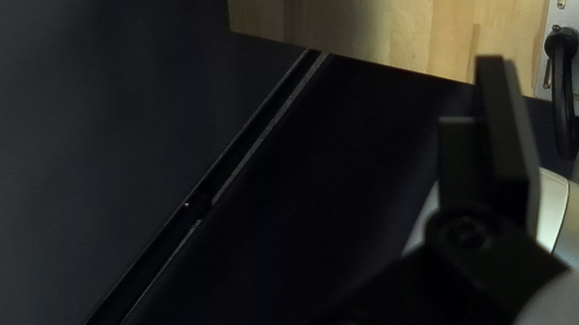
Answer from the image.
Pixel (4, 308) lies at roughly 66.0 cm from the camera.
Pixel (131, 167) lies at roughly 77.6 cm from the camera.
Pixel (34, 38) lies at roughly 60.3 cm from the camera.
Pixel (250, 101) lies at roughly 99.4 cm from the camera.
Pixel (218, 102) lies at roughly 91.3 cm from the camera.
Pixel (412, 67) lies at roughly 65.8 cm from the camera.
